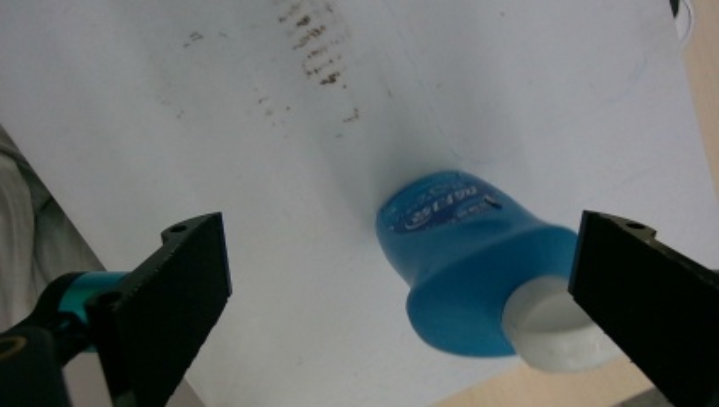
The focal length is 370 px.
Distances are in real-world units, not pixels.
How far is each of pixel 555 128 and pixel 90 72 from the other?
368 mm

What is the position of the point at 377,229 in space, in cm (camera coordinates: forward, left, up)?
(29.3, -1.5, -2.1)

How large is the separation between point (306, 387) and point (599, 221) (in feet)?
1.08

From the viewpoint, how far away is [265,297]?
1.062ft

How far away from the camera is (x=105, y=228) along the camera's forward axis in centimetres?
30.1

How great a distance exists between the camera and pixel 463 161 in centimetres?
30.8

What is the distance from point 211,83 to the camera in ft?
0.92

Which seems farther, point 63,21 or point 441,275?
point 63,21

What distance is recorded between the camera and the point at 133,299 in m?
0.06

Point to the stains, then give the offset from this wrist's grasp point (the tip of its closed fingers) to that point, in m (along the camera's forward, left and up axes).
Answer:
(317, 56), offset (0.170, 0.040, 0.119)

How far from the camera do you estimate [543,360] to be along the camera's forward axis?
124 mm

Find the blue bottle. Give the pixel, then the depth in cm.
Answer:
(465, 262), 15.7 cm

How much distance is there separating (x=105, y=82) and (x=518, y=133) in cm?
32.6

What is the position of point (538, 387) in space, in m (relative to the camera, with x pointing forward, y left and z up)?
(0.374, -0.183, -0.189)

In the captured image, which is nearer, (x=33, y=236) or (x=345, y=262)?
(x=345, y=262)

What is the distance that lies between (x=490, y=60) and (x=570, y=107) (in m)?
0.08

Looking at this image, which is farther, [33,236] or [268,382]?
[33,236]

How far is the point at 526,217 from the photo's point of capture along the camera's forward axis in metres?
0.18

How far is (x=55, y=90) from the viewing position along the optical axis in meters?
0.28
